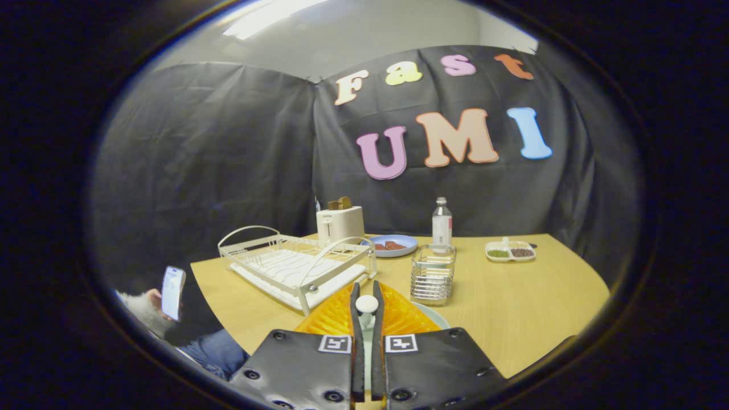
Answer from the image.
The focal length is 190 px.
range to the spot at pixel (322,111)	1141 millimeters
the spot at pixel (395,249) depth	594 millimeters
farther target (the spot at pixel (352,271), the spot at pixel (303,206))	The spot at pixel (303,206)
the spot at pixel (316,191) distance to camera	1204 millimeters
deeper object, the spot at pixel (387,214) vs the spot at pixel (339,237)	The spot at pixel (387,214)
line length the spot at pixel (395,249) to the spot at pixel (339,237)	197 millimeters
